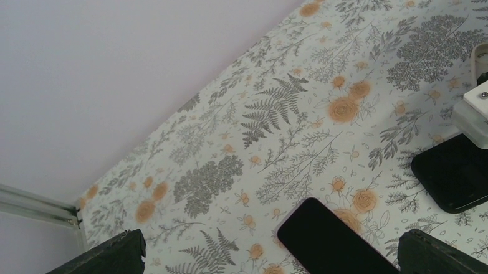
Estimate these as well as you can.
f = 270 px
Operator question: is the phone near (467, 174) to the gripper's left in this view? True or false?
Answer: False.
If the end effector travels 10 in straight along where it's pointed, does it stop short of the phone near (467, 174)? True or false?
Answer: False.
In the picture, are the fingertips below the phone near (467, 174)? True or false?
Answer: True.
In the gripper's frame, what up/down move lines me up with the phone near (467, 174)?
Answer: 3.1 in down.
